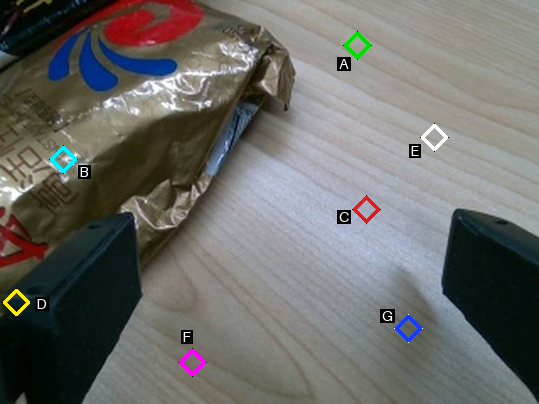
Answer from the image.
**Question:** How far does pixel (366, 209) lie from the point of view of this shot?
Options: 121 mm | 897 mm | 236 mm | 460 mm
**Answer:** 121 mm

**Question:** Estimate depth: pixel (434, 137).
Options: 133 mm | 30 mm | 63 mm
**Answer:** 133 mm

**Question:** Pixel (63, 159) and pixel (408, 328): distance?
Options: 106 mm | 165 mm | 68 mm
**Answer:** 106 mm

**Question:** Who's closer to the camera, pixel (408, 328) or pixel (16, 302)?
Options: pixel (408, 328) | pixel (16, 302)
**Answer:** pixel (16, 302)

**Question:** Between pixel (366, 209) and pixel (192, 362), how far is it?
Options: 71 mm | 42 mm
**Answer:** 71 mm

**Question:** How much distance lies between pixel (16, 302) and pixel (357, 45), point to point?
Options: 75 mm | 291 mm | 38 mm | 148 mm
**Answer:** 148 mm

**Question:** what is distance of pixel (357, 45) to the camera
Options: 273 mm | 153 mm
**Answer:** 153 mm

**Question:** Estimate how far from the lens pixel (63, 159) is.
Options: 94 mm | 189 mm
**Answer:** 94 mm

